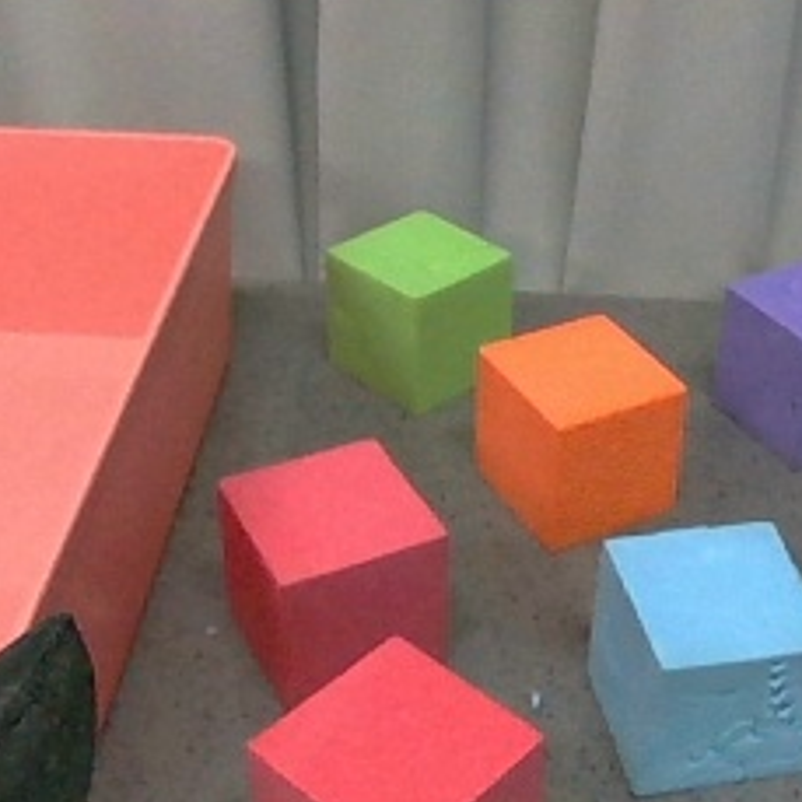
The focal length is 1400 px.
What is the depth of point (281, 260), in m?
0.725
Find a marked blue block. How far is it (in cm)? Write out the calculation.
Location: (716, 642)
Edges: (694, 530), (730, 780)
Span in pixels = √((730 - 694)² + (780 - 530)²) = 253 px
Physical span ≈ 8.2 cm
Distance from the camera = focal length × physical span / span in pixels = 1400 × 8.2 / 253 = 45.4 cm
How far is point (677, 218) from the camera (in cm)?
70.6
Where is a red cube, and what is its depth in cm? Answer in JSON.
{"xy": [404, 782], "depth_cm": 37.7}
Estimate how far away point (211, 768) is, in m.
0.450
